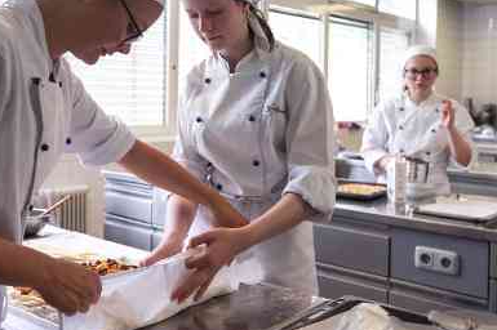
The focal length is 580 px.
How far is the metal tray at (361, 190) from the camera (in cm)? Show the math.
Opposite edges: (336, 188), (386, 194)
Actual span ≈ 23.5 cm
Span in pixels = √((386 - 336)² + (194 - 188)²) = 50 px
Depth = focal length · actual span / span in pixels = 580 · 23.5 / 50 = 272.6 cm
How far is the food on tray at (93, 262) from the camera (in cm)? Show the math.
Opposite edges: (10, 300), (137, 266)
Actual span ≈ 31.9 cm
Span in pixels = √((137 - 10)² + (300 - 266)²) = 131 px
Depth = focal length · actual span / span in pixels = 580 · 31.9 / 131 = 141.2 cm
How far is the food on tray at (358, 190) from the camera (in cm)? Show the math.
Opposite edges: (336, 188), (386, 189)
Actual span ≈ 24.2 cm
Span in pixels = √((386 - 336)² + (189 - 188)²) = 50 px
Depth = focal length · actual span / span in pixels = 580 · 24.2 / 50 = 280.7 cm
